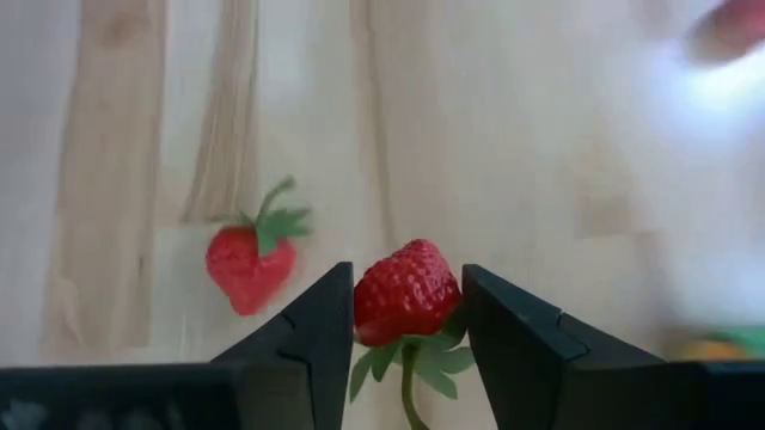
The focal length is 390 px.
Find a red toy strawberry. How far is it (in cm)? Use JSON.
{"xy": [251, 251], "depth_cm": 15.8}
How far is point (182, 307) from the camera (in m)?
0.159
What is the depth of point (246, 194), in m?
0.171
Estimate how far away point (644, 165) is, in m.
0.183
